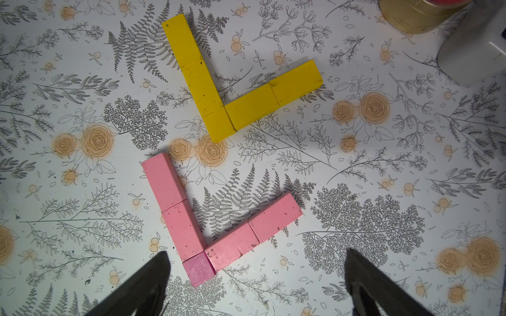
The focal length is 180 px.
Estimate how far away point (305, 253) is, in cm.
22.6
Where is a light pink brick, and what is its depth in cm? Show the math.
Pixel: (167, 189)
Edge pixels: (153, 156), (174, 204)
Span in the image = √((174 - 153)² + (204 - 156)²) = 52 px
Physical span ≈ 6.0 cm
Distance from the camera = focal length · physical span / span in the image = 180 · 6.0 / 52 = 20.8 cm
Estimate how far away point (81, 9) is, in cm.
23.5
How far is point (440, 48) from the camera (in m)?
0.235
